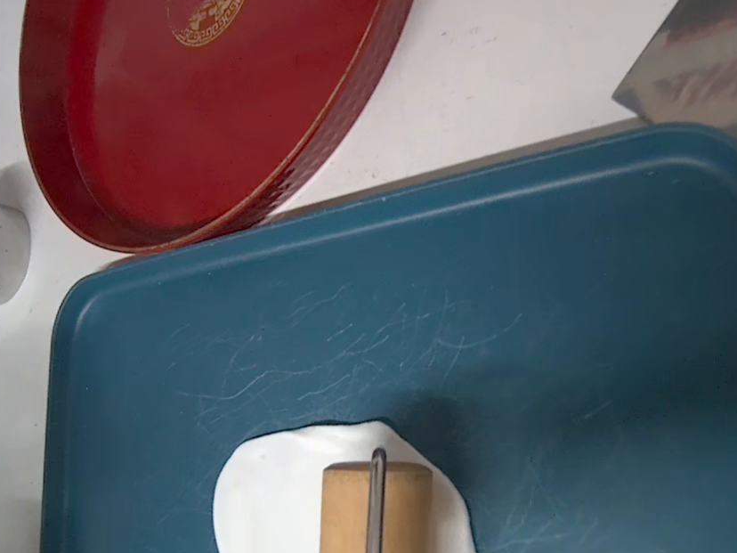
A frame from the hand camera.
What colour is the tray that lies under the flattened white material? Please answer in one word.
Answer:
Blue
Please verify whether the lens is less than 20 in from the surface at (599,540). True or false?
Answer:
true
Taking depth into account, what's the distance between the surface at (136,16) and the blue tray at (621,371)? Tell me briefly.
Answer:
It comes to 14.1 in.
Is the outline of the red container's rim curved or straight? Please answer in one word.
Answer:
Curved
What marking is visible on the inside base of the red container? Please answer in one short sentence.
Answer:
A gold-coloured decorative design is visible on the base.
